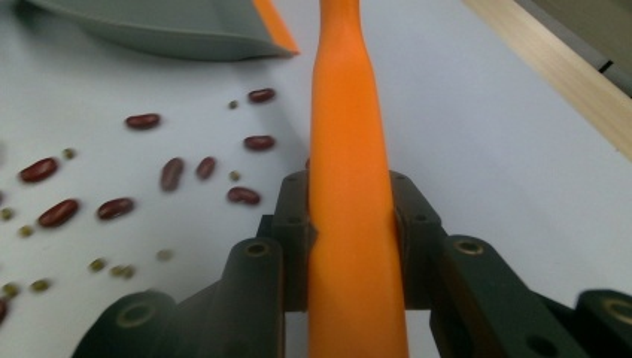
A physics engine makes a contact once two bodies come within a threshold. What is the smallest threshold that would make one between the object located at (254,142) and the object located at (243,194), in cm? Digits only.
2.4
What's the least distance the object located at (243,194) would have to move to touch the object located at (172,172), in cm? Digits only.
2.4
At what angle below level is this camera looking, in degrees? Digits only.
58
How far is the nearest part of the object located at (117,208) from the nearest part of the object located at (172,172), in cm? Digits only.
1.3
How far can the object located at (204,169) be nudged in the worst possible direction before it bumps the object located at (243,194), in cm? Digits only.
1.4
